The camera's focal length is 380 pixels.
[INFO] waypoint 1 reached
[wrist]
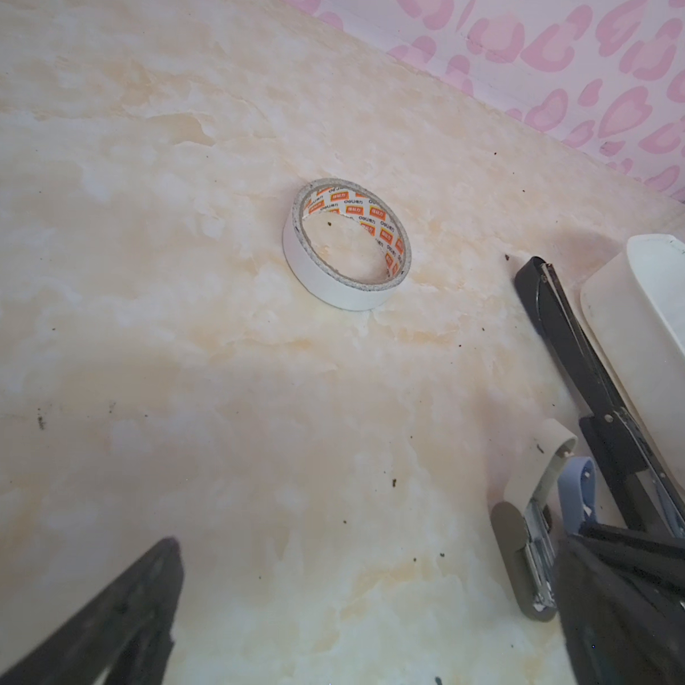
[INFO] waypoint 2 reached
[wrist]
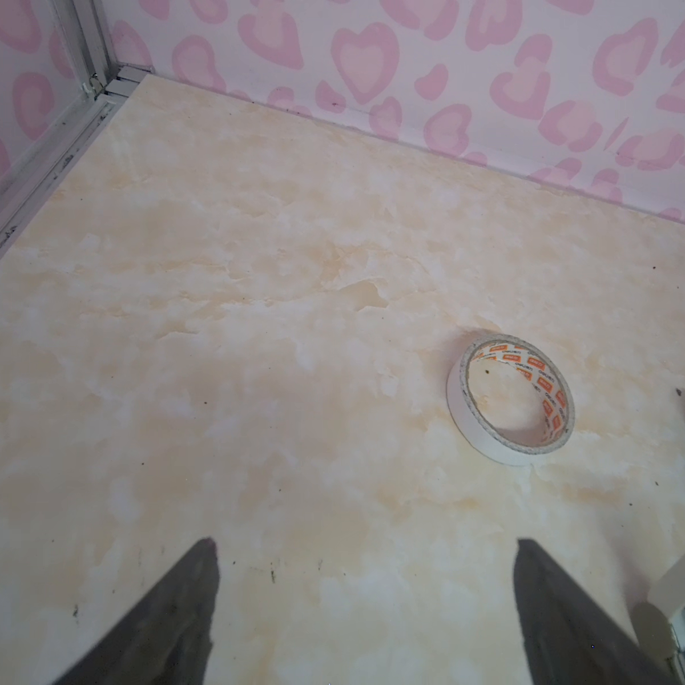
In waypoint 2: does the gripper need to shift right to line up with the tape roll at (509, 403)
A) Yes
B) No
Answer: A) Yes
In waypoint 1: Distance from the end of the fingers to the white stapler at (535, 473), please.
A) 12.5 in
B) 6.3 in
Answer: B) 6.3 in
